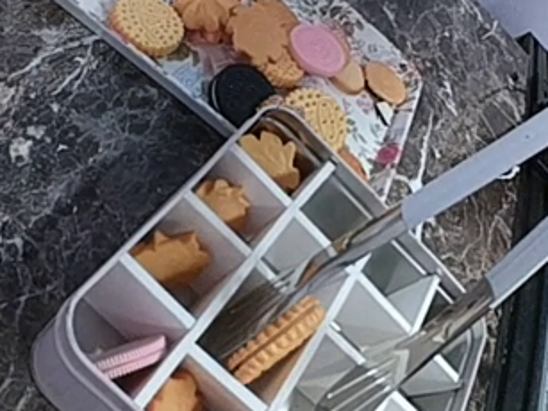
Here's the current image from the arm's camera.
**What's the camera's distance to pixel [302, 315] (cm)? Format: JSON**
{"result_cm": 25.3}

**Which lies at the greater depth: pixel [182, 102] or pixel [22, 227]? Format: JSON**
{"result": "pixel [182, 102]"}

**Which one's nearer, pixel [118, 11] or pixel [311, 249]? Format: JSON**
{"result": "pixel [311, 249]"}

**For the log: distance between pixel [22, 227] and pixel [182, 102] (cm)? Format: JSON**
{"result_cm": 13.3}

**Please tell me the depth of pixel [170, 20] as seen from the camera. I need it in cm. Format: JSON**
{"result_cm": 36.7}

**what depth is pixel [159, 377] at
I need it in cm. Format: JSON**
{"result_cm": 21.8}

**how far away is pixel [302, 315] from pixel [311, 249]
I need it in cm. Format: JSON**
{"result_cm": 5.2}

